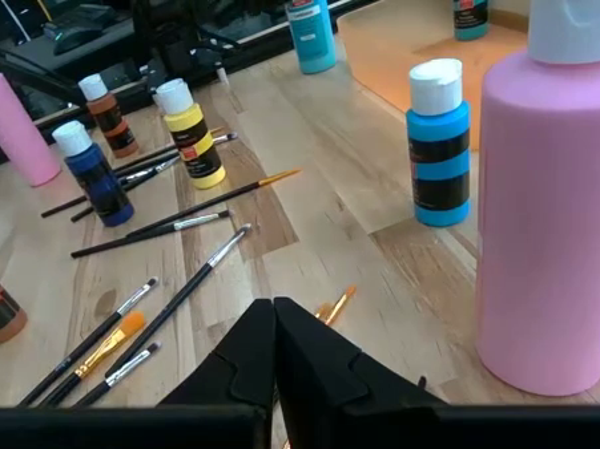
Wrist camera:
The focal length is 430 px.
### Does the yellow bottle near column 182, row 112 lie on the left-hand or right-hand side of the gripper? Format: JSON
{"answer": "left"}

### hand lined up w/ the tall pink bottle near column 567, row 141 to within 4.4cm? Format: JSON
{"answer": false}

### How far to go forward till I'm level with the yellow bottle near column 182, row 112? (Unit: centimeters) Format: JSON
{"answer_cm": 28}

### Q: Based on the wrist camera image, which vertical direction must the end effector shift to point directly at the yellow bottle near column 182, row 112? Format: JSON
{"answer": "up"}

